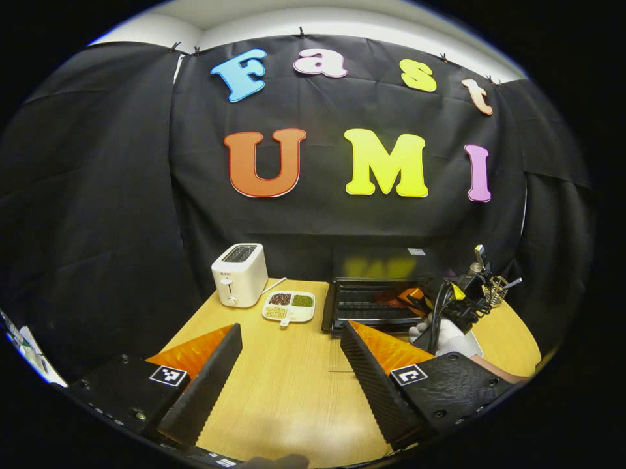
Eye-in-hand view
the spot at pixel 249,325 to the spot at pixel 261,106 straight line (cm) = 86.1
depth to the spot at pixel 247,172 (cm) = 70.8
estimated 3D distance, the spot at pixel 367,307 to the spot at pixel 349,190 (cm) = 46.1
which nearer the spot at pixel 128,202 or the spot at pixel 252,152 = spot at pixel 128,202
